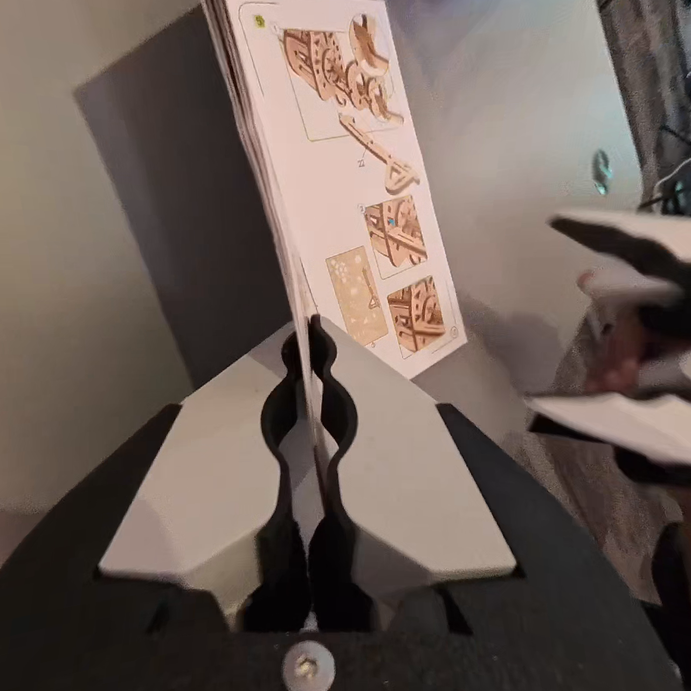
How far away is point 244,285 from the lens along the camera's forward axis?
0.524 ft

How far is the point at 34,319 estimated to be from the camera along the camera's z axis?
0.117 m

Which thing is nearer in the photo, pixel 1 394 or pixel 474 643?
pixel 474 643

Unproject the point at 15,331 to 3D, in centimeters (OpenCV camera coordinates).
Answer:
(-9.1, -0.4, 11.3)

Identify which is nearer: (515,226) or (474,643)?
(474,643)

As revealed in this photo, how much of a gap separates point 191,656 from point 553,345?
0.316 m

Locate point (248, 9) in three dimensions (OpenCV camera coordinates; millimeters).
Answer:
(-34, -114, 152)

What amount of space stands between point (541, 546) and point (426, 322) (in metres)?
0.157

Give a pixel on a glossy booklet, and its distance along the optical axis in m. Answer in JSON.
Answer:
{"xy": [349, 187], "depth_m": 0.183}

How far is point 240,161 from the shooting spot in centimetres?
16.0

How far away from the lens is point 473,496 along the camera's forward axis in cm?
7.6

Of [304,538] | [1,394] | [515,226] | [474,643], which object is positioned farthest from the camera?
[515,226]

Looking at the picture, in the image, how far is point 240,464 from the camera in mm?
79

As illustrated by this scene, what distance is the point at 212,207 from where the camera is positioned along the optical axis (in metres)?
0.153

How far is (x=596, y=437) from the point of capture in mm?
173

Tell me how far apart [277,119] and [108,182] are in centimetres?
6.4

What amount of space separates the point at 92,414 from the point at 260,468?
7.6cm

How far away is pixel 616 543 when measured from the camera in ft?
6.843
